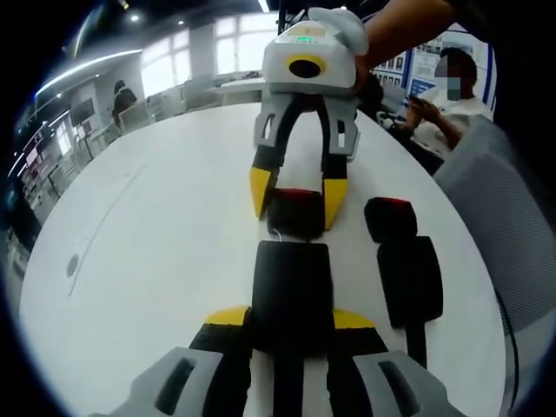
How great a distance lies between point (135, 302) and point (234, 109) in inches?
25.69

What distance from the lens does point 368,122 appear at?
18.91 inches

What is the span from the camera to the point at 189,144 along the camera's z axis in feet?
1.104

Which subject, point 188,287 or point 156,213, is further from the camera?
point 156,213

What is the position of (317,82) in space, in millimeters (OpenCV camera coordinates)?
(26, -116, 118)

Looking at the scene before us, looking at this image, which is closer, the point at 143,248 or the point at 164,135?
the point at 143,248

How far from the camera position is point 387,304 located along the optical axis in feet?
0.410

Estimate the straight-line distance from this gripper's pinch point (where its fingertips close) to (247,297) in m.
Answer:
0.038

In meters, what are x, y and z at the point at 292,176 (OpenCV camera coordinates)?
(0.009, -0.062, 0.241)

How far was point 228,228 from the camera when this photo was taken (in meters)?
0.180

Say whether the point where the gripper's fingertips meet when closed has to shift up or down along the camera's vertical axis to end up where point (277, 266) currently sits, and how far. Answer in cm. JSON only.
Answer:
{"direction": "up", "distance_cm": 3.2}

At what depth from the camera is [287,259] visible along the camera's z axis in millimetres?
116

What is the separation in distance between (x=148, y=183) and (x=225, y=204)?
17.0 cm

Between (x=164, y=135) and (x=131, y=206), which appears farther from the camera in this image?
(x=164, y=135)

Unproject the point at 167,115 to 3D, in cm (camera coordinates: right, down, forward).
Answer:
(-262.9, -238.5, 296.0)

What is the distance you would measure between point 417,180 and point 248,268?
1.000ft

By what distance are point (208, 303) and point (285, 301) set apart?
0.071 m

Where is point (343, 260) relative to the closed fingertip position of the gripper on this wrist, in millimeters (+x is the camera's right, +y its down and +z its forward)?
(48, -26, 41)

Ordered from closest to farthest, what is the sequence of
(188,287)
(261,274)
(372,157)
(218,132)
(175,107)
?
(261,274) → (188,287) → (372,157) → (218,132) → (175,107)

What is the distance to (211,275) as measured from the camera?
0.476ft

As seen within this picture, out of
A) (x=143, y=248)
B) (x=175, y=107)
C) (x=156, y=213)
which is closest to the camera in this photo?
(x=143, y=248)

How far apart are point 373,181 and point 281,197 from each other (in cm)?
15.6

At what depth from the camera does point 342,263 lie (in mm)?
155

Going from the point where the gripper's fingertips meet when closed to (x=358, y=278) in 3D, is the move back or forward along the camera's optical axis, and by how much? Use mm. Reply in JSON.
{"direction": "forward", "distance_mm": 29}

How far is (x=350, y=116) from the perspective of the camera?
0.473 ft

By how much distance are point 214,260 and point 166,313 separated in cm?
6.7

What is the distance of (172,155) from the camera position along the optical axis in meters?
0.308
